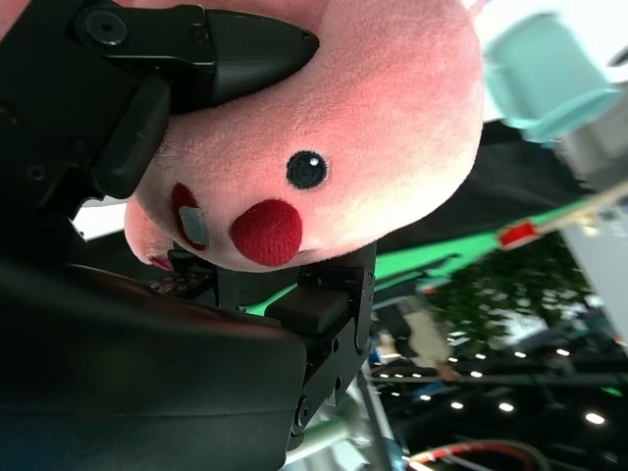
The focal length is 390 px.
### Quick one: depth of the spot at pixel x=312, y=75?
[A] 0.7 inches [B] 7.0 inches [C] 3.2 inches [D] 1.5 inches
[C]

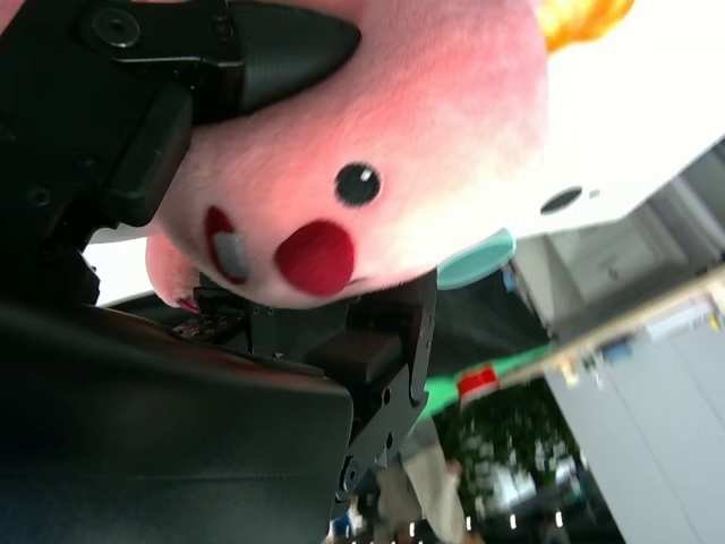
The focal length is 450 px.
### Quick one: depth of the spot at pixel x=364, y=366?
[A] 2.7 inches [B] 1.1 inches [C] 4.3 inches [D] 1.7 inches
[C]

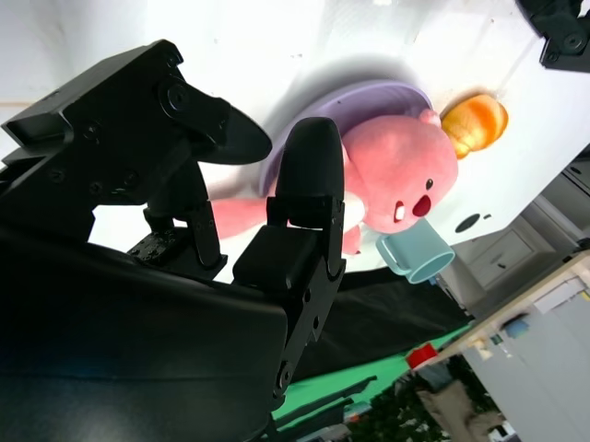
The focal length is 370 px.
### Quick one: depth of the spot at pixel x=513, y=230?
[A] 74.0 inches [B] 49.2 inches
[A]

